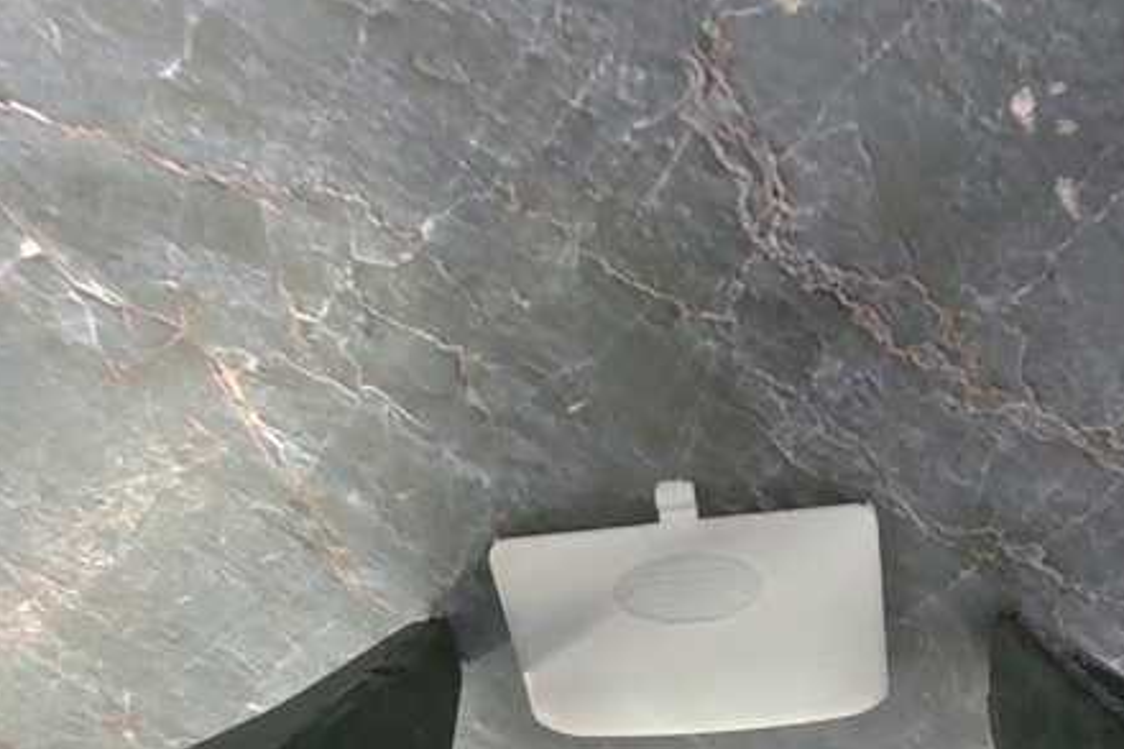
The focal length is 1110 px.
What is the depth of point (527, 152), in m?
0.111
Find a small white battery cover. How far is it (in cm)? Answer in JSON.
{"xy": [693, 619], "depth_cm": 14.3}
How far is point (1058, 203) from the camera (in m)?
0.114
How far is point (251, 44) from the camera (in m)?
0.105
